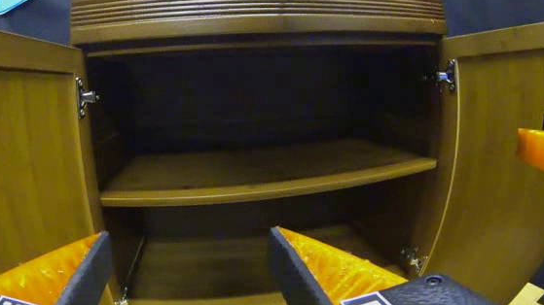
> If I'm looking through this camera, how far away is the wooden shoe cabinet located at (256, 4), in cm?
31.9 cm.
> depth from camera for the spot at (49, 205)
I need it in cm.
24.0 cm.
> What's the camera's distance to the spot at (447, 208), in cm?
42.3 cm.
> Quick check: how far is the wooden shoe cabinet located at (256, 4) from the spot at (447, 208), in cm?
42.6 cm.
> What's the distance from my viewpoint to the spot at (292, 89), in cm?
69.6 cm.
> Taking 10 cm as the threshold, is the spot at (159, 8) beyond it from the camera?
Yes.
